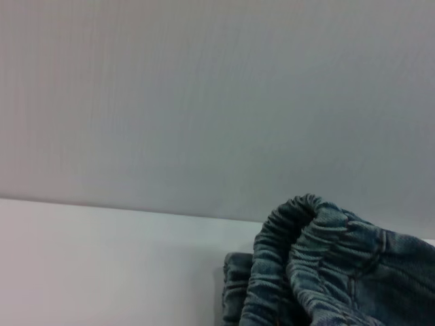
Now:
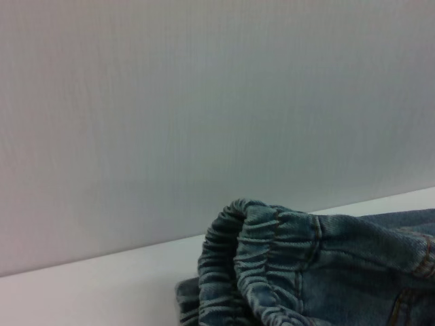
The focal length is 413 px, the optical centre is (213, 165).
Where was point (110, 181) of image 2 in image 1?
[185, 143]
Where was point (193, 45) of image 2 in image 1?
[309, 35]
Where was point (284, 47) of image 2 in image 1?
[389, 63]
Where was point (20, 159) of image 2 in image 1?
[117, 96]
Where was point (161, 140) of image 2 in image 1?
[245, 118]
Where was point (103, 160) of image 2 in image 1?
[187, 120]
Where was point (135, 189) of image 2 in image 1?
[203, 158]
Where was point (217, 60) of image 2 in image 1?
[325, 56]
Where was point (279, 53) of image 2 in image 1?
[382, 67]
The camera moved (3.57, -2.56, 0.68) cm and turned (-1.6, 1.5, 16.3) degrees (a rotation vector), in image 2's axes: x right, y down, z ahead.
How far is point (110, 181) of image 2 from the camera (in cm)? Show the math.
Same point in image 1: (185, 143)
Lens distortion: small
With the camera's turn undone = (185, 143) rotated by (1.6, -1.5, -16.3) degrees = (167, 142)
Shift in x = 167 − 110 = 57 px
Pixels from centre = 167 − 213 = -46 px
Depth = (focal length × move right − pixels from centre × move ahead) / shift = (413 × 3.57 − (-46) × 0.68) / 57 = (1474.41 − (-31.28)) / 57 = 1505.69 / 57 = 26.4 cm
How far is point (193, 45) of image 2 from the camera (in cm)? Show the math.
Same point in image 1: (309, 35)
Lens distortion: small
With the camera's turn undone = (309, 35) rotated by (1.6, -1.5, -16.3) degrees = (257, 3)
Shift in x = 257 − 193 = 64 px
Pixels from centre = 257 − 213 = 44 px
Depth = (focal length × move right − pixels from centre × move ahead) / shift = (413 × 3.57 − 44 × 0.68) / 64 = (1474.41 − 29.92) / 64 = 1444.49 / 64 = 22.6 cm
